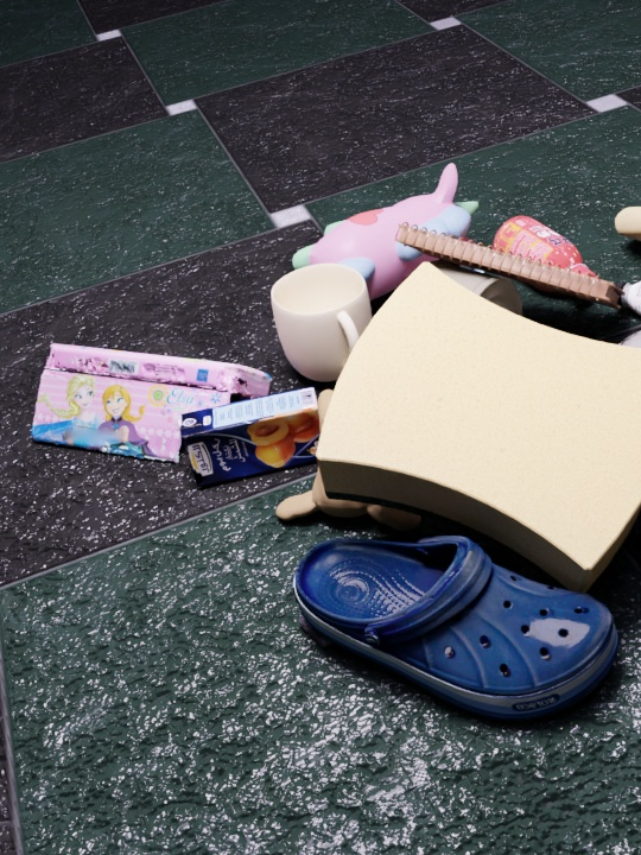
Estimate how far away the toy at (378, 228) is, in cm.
120.9
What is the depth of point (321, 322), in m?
1.058
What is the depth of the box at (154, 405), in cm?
111.4
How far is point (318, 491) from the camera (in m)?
0.899
